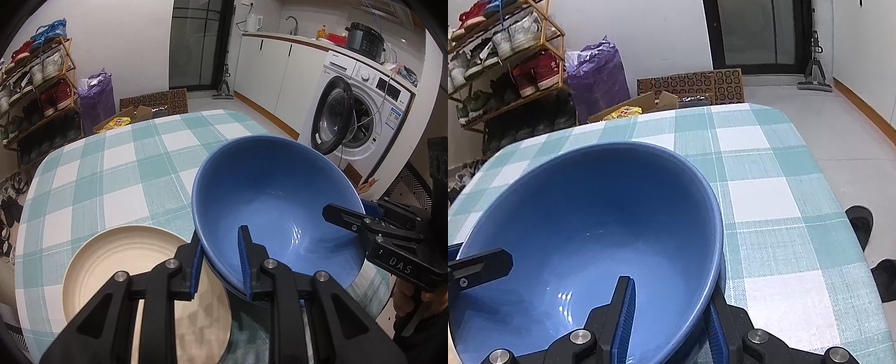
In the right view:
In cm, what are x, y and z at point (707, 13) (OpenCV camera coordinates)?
(23.9, -114.9, 158.2)

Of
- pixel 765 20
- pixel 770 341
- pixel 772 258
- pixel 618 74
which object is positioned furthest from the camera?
pixel 765 20

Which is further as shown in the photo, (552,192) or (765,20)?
(765,20)

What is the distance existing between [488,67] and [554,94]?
41.0cm

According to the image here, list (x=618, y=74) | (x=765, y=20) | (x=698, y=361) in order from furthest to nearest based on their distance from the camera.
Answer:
(x=765, y=20), (x=618, y=74), (x=698, y=361)

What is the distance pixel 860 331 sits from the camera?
16.4 centimetres

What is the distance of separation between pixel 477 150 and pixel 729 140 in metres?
1.863

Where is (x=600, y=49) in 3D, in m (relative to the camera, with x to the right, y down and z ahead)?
(-0.269, -0.524, 0.952)

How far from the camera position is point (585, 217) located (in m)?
0.204

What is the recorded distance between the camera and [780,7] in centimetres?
150.2

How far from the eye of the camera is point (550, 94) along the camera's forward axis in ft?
4.267

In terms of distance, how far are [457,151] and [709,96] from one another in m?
1.814

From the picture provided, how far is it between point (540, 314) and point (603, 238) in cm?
7.6

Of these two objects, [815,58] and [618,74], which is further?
[815,58]

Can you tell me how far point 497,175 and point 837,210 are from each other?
24.10 inches

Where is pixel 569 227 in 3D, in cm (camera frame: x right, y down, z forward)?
(-8.0, 3.5, 20.2)

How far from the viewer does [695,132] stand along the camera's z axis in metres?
0.469

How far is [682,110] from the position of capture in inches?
21.87

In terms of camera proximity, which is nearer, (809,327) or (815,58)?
(809,327)

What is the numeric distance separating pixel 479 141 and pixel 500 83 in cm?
68.1

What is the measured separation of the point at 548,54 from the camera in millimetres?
999

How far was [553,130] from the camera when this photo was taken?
1158mm

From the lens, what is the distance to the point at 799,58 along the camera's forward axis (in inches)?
67.52
